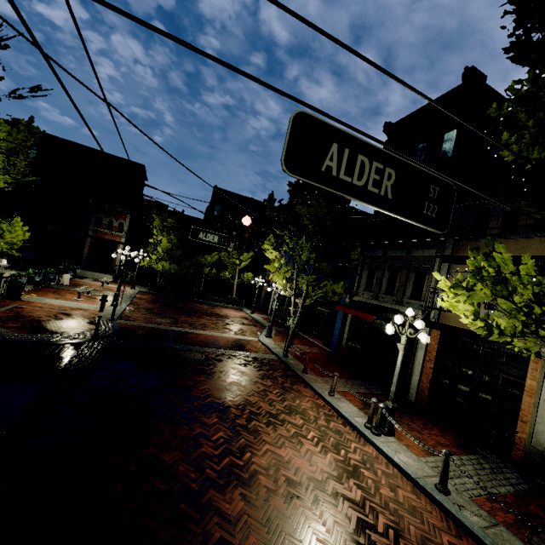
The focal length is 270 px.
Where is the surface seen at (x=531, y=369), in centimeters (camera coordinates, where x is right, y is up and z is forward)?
(778, -290, 818)

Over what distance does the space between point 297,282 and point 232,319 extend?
682 centimetres

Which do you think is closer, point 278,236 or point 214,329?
point 214,329

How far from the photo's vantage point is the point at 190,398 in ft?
25.3

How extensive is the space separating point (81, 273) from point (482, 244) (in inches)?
1195

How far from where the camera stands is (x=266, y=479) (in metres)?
5.28

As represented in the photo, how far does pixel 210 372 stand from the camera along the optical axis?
32.4 feet

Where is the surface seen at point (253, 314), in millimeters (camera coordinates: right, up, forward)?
(-1786, -3930, 25406)

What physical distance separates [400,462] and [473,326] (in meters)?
3.70

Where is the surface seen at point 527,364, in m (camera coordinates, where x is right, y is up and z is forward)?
(7.90, -2.86, 8.44)

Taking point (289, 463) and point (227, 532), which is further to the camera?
point (289, 463)

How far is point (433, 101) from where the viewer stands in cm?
240

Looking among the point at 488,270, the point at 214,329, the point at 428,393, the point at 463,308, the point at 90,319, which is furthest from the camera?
the point at 214,329

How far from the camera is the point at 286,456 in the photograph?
20.0 ft

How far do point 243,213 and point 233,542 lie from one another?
19.1 ft

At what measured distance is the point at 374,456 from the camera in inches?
269

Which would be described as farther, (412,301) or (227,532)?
(412,301)

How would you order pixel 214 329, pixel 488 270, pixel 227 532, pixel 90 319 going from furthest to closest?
pixel 214 329, pixel 90 319, pixel 488 270, pixel 227 532

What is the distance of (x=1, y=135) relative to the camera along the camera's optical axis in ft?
28.5

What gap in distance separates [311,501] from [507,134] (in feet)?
26.4

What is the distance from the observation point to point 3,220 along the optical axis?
905cm

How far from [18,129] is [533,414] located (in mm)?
18380

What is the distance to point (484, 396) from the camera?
938 centimetres
